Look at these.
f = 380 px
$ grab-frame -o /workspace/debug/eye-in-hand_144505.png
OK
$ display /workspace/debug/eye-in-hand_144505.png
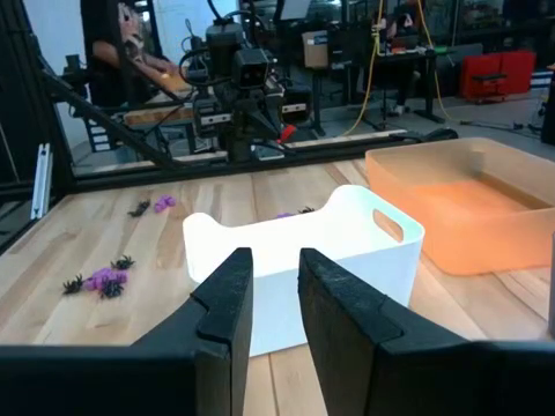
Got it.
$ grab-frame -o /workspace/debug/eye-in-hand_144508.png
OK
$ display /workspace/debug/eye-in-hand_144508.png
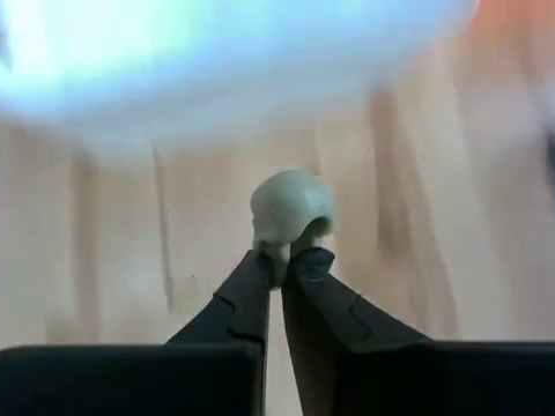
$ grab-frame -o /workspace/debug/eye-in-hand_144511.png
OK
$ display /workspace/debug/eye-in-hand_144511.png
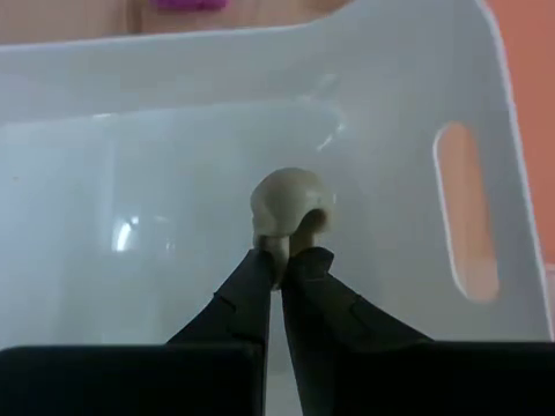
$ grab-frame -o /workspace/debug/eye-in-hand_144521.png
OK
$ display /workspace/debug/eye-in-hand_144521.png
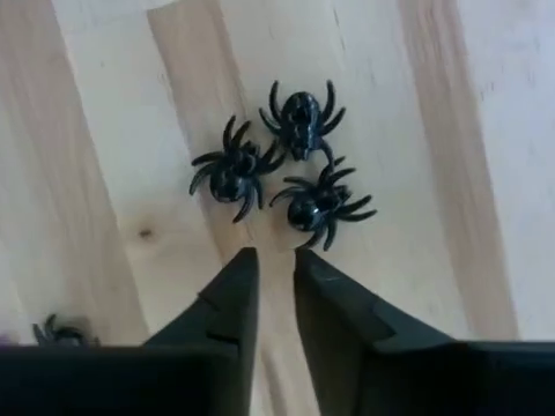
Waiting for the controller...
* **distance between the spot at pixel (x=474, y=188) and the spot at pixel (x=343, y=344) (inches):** 3.6
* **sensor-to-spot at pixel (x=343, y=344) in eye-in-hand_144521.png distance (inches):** 2.8
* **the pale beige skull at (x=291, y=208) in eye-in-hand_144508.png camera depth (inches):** 3.9
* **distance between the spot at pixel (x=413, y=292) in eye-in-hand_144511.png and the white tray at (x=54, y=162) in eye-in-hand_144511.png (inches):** 6.1
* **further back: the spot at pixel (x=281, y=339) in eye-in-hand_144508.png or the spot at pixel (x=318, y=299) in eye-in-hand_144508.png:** spot at pixel (x=281, y=339) in eye-in-hand_144508.png
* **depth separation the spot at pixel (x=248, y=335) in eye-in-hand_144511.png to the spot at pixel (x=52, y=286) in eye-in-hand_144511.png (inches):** 3.4
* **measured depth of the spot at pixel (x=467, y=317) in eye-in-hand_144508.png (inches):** 8.0
